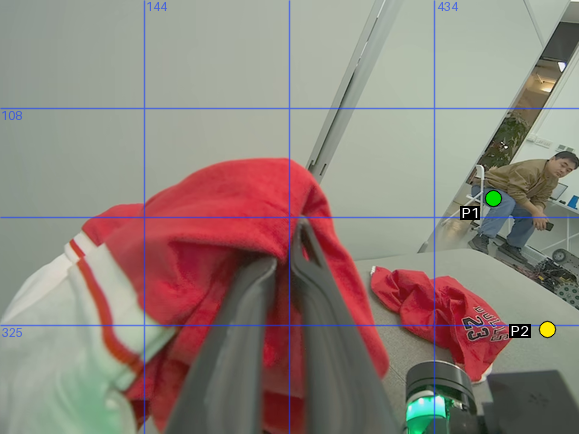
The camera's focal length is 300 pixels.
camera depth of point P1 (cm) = 291
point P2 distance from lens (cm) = 69
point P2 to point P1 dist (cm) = 266
